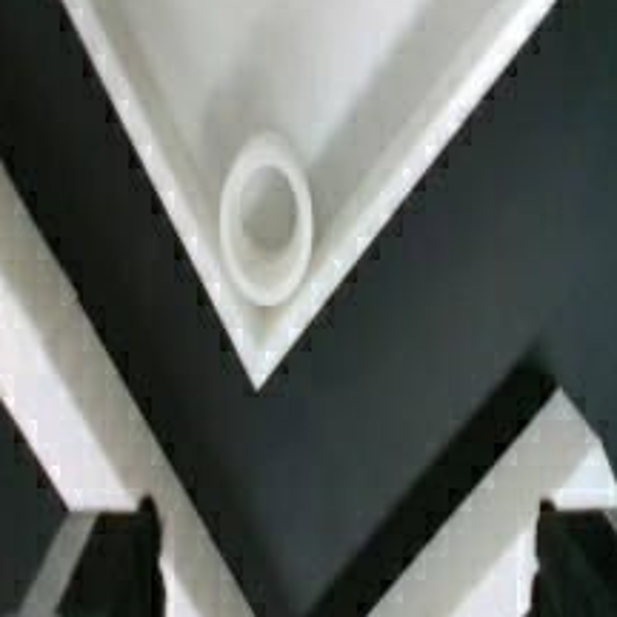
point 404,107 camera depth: 0.179m
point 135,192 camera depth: 0.183m
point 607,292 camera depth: 0.195m
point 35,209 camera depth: 0.184m
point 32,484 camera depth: 0.206m
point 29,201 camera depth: 0.183m
